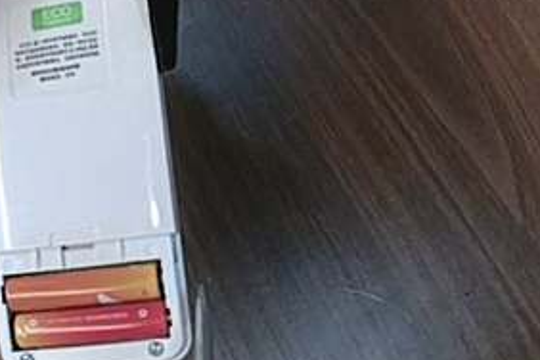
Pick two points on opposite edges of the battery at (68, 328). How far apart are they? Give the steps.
True size: about 4.3 cm
Endpoints: (14, 334), (170, 318)
Size in the image = sqrt((170 - 14)^2 + (334 - 318)^2) = 157 px
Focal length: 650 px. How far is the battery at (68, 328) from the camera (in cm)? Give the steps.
Depth = focal length * true size / size in the image = 650 * 4.3 / 157 = 17.8 cm
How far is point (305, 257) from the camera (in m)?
0.289
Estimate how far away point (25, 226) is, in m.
0.171
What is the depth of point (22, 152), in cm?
17.2
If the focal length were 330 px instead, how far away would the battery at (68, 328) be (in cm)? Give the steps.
Depth = focal length * true size / size in the image = 330 * 4.3 / 157 = 9.0 cm
